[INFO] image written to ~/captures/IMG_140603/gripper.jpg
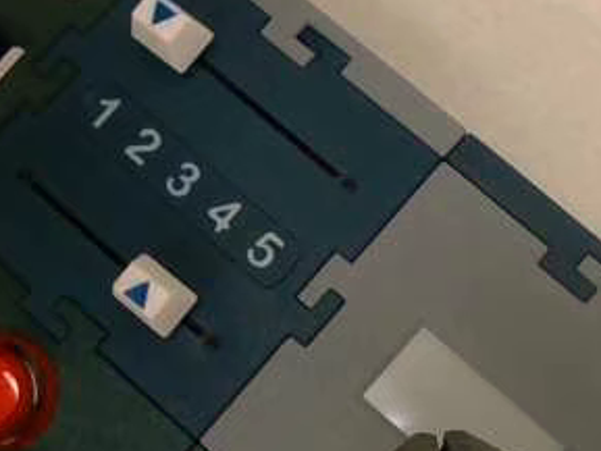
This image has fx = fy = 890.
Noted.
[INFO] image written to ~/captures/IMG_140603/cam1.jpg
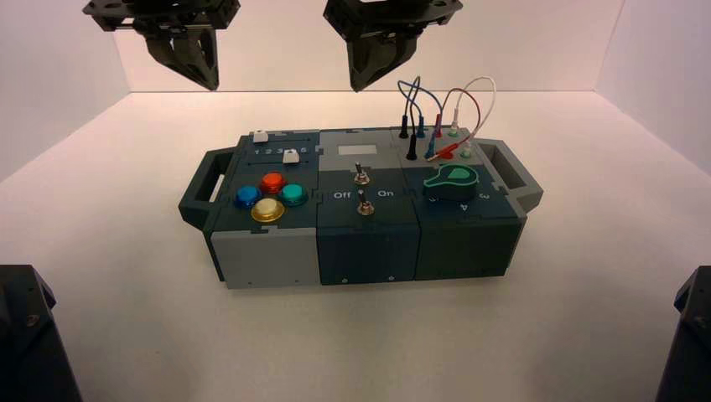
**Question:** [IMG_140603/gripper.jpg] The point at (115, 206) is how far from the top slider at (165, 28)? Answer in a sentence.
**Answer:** The actual distance between the top slider at (165, 28) and the point at (115, 206) is close to 49 mm.

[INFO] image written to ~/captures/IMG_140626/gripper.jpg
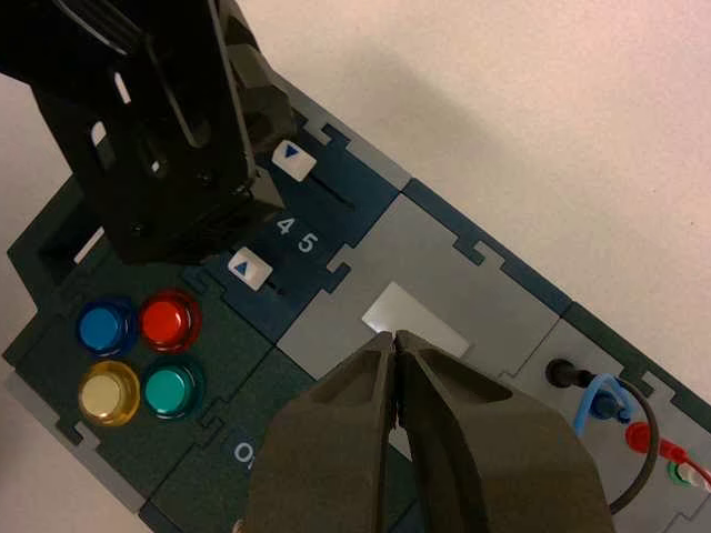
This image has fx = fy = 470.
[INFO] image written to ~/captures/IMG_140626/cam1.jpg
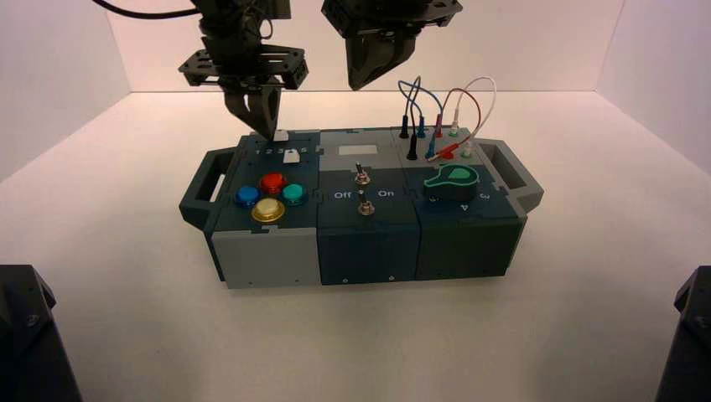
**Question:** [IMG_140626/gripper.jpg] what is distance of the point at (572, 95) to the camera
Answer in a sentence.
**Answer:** The point at (572, 95) appears at a camera distance of 321 mm.

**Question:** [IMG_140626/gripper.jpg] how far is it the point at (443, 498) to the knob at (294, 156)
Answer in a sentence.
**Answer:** The point at (443, 498) and the knob at (294, 156) are 186 mm apart.

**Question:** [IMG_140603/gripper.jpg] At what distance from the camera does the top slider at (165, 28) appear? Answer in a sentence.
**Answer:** The distance from the camera to the top slider at (165, 28) is 239 mm.

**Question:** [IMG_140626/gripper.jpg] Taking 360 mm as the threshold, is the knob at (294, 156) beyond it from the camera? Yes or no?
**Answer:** no

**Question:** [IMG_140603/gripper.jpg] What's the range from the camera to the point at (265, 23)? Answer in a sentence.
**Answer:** The camera sees the point at (265, 23) at a depth of 251 mm.

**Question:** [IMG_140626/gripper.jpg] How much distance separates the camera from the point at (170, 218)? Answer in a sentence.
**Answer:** Seen from the camera, the point at (170, 218) lies at a depth of 125 mm.

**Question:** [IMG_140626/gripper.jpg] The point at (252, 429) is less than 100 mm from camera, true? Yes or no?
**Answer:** no

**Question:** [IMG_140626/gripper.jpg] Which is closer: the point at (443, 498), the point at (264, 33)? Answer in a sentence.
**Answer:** Of the point at (443, 498) and the point at (264, 33), nearest the camera position is the point at (443, 498).

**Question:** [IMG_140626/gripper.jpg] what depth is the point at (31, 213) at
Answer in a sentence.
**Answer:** The range from the camera to the point at (31, 213) is 352 mm.

